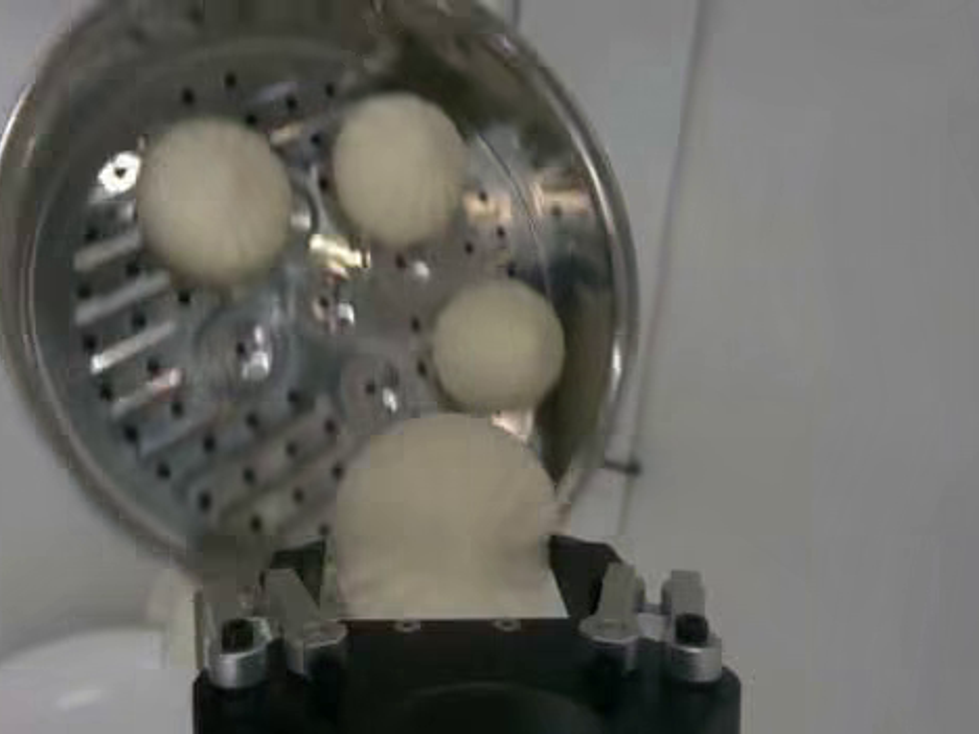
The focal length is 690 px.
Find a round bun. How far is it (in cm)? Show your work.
Pixel: (400, 153)
Edges: (399, 95), (399, 245)
Apparent size = 245 - 95 = 150 px
True size: about 7.6 cm
Distance from the camera = focal length * true size / apparent size = 690 * 7.6 / 150 = 35.0 cm
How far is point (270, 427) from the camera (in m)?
0.356
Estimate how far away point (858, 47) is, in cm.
53.6
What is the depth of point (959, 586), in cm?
49.0
